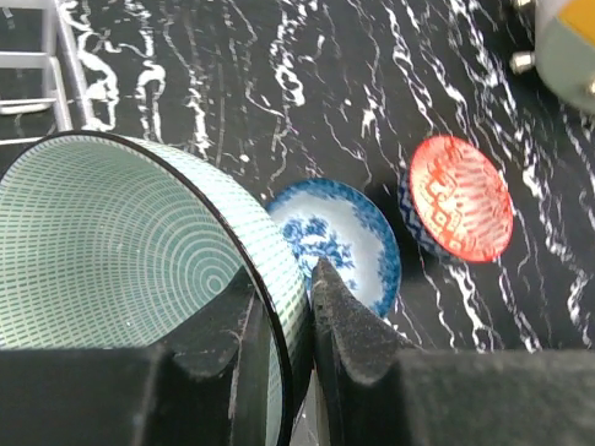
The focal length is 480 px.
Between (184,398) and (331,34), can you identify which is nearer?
(184,398)

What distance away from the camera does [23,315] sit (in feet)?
0.523

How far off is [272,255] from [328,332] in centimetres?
3.3

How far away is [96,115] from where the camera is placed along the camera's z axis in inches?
14.01

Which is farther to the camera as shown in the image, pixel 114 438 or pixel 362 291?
pixel 362 291

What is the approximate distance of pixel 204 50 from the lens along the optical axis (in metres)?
0.417

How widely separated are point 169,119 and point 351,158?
16.9 centimetres

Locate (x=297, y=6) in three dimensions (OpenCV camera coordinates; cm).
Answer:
(0.0, -22.3, 48.6)

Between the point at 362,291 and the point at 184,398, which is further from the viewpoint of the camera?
the point at 362,291

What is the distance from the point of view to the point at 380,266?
1.223 ft

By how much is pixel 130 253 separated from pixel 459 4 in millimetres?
604

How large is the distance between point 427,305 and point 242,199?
345mm

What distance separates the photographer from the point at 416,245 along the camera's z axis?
452 millimetres

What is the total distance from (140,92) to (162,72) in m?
0.028

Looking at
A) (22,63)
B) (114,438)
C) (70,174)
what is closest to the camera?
(114,438)

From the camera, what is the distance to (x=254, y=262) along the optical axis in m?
0.108

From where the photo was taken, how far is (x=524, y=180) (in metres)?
0.557

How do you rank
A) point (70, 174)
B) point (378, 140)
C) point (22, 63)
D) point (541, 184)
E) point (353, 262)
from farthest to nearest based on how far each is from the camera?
point (541, 184) > point (378, 140) > point (353, 262) > point (22, 63) > point (70, 174)

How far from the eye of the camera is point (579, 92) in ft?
1.967

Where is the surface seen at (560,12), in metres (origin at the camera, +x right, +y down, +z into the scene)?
(0.293, -0.235, 0.522)

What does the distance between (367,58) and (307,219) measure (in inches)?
8.81

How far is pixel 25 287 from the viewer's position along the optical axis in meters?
0.159

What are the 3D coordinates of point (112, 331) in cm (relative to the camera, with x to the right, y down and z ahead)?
(-6.7, 3.9, 17.4)
